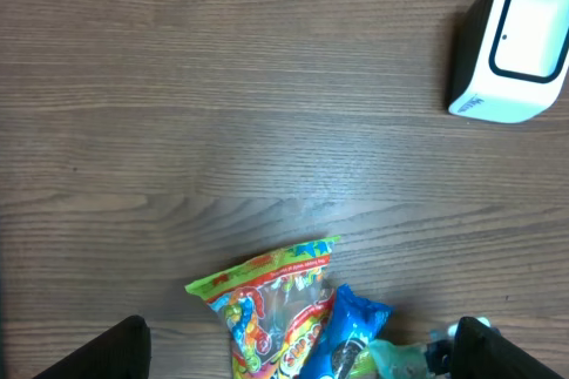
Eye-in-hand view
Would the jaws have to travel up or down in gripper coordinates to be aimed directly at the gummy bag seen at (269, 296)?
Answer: To aim directly at the gummy bag seen at (269, 296), the end effector must shift, in its own frame, down.
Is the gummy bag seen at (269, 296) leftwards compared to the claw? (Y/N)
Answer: Y.
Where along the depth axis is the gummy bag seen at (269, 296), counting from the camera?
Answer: The gummy bag seen at (269, 296) sits about 32.9 centimeters away.
